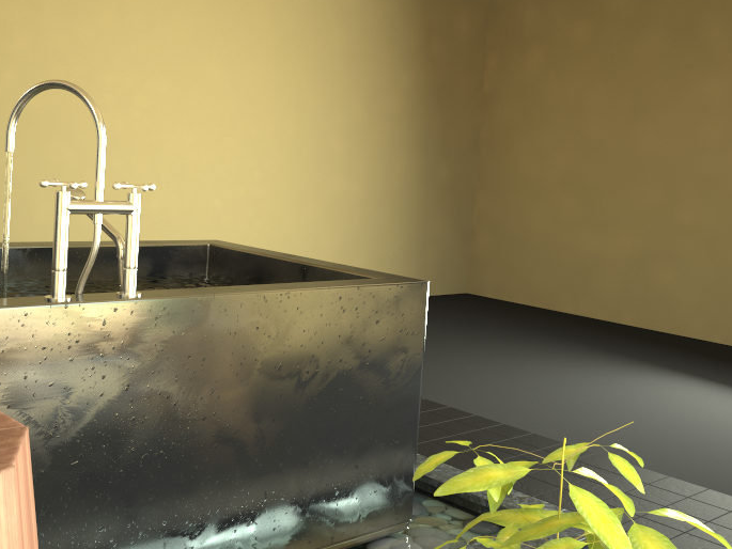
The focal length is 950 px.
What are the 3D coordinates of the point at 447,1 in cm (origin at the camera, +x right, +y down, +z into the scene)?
(64, -216, 740)

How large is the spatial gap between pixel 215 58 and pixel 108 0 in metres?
0.80

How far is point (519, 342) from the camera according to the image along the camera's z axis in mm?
5966

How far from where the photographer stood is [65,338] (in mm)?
1966

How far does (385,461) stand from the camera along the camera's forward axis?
8.79 feet

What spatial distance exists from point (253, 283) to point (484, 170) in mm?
4972

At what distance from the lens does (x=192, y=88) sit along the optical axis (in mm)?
5947

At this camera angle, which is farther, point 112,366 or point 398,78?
point 398,78

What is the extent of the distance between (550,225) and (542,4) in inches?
68.9

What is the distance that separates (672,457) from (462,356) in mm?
1819

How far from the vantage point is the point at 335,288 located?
2457 millimetres

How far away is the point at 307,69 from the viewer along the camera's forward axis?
6545 mm

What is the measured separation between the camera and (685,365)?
558cm

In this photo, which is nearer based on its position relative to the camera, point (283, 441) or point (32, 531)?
point (32, 531)

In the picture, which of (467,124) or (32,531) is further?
(467,124)

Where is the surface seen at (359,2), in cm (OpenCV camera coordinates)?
(-5, -197, 678)

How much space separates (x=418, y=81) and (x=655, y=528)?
4916mm

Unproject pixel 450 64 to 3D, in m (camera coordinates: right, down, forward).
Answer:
(0.68, -1.69, 7.53)

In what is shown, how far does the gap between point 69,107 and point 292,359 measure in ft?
11.7

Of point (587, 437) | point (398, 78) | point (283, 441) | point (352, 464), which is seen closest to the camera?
point (283, 441)

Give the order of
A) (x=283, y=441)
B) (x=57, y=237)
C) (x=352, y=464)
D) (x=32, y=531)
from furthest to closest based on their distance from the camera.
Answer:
(x=352, y=464) → (x=283, y=441) → (x=57, y=237) → (x=32, y=531)

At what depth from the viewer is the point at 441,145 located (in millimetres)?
7585

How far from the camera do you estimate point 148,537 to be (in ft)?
7.14
